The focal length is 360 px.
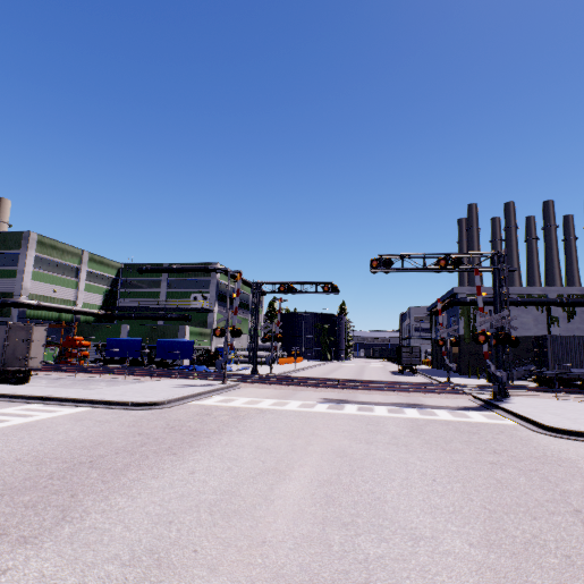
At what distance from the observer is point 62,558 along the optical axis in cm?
464

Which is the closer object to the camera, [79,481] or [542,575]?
[542,575]

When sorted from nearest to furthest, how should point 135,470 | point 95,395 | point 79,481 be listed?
point 79,481, point 135,470, point 95,395

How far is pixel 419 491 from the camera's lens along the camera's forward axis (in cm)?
711

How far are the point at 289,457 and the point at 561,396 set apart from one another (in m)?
21.0

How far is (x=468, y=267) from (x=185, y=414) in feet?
60.1

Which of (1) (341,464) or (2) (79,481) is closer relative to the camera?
(2) (79,481)

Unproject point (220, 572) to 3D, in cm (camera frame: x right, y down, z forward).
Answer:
(-87, 343, 441)

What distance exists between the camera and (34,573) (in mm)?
4339

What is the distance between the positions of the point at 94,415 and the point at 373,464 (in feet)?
35.2

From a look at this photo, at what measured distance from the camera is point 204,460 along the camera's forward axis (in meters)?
8.72

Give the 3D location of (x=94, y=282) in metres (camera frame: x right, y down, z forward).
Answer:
(-28.13, -1.14, 52.65)

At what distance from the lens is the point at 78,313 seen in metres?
48.1

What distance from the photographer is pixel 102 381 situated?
25856 millimetres

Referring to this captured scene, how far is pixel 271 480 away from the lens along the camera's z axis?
7543mm

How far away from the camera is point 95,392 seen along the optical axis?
59.7ft

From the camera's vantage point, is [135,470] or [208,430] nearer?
[135,470]

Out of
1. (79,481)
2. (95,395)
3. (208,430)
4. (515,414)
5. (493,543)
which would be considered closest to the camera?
(493,543)

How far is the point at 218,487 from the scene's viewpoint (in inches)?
280

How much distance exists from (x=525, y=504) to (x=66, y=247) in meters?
54.0

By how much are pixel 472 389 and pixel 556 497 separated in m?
19.4

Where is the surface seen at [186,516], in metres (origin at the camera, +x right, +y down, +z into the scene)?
(-1.69, 3.63, 5.85)

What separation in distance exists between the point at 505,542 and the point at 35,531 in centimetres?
684
